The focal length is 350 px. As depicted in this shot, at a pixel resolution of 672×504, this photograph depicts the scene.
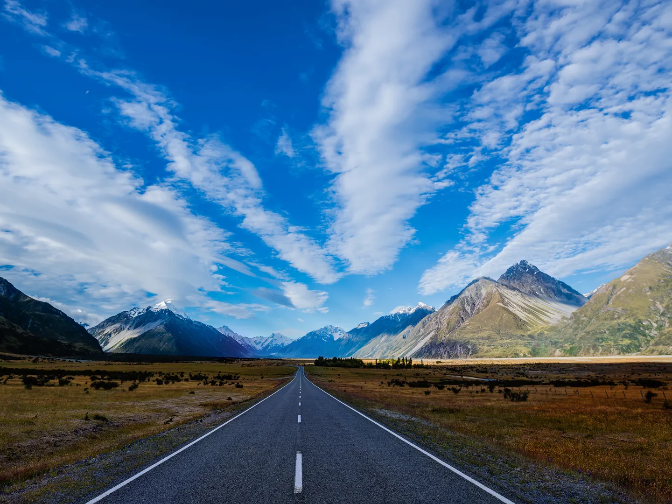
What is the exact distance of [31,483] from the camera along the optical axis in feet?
27.8

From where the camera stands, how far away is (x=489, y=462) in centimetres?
1153

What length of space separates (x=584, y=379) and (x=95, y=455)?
88.9 meters

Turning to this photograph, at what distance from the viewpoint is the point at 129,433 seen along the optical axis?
54.8 ft

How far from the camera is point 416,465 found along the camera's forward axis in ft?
33.5

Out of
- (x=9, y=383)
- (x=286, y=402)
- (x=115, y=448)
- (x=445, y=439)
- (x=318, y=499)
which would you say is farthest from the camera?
(x=9, y=383)

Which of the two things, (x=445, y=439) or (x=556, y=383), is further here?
(x=556, y=383)

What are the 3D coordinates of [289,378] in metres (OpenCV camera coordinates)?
(-11.23, 28.98, 78.13)

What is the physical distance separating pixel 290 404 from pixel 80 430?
1477cm

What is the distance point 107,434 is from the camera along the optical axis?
16.6m

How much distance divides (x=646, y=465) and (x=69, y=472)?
18815 mm

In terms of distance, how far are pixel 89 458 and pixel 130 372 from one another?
224 feet

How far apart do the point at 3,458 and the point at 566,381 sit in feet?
273

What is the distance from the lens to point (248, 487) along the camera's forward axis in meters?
7.87

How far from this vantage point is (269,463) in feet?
33.5

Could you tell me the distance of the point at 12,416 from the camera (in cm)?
1691

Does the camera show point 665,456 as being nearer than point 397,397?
Yes

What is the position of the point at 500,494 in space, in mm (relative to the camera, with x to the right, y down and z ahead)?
(3495, 5360, 8124)

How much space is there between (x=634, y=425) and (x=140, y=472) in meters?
27.3

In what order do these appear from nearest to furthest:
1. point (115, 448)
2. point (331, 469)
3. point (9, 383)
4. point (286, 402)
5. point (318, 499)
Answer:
1. point (318, 499)
2. point (331, 469)
3. point (115, 448)
4. point (286, 402)
5. point (9, 383)

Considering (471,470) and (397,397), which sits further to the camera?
(397,397)

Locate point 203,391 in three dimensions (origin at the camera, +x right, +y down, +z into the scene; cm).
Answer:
(-1615, 1683, 4008)

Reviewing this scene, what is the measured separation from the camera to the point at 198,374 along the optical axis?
7360 cm
